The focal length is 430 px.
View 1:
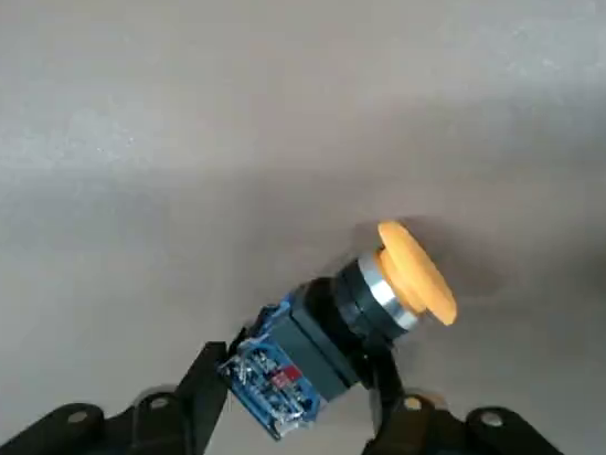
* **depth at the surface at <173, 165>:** 0.158 meters.
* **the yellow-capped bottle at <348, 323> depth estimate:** 0.134 meters.
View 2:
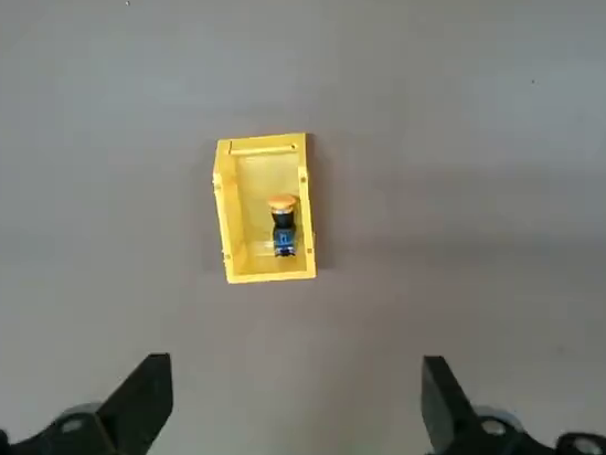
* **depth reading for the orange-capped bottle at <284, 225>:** 0.578 meters.
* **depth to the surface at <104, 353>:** 0.671 meters.
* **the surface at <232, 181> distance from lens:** 0.574 meters.
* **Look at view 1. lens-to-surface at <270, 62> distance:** 0.147 meters.
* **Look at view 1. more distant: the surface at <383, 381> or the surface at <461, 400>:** The surface at <461, 400>.
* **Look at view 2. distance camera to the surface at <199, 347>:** 0.660 meters.
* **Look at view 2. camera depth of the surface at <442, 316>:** 0.629 meters.
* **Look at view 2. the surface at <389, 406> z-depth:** 0.668 meters.
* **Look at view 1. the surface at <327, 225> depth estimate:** 0.157 meters.
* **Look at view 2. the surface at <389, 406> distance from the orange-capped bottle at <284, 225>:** 0.339 meters.
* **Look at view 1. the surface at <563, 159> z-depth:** 0.142 meters.
